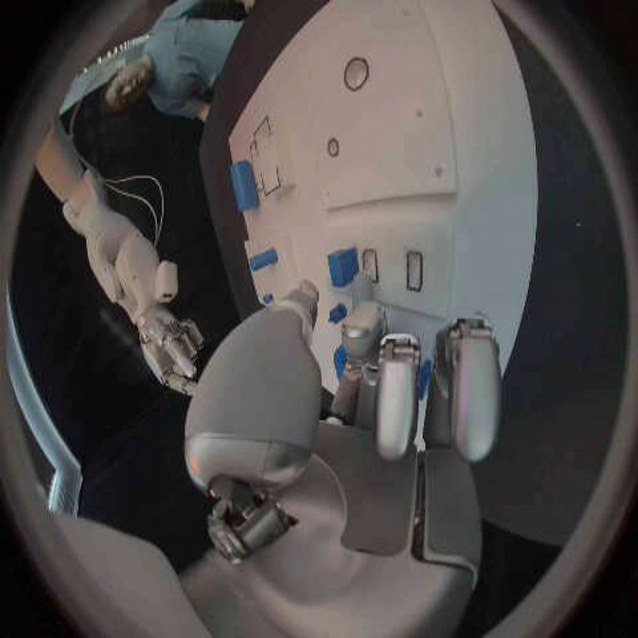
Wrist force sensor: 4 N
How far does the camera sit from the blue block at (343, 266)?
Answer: 0.138 m
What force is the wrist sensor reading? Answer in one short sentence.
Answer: The wrist force sensor reads 4 N.
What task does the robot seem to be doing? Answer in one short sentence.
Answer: It seems to be handling or sorting blue pieces on a board with outlined shapes.
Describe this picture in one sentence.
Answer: A wrist camera's round view shows a grey robot hand over a white table with blue pieces and black-outlined shapes, with another robot arm and a person in the background.
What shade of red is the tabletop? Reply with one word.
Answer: White
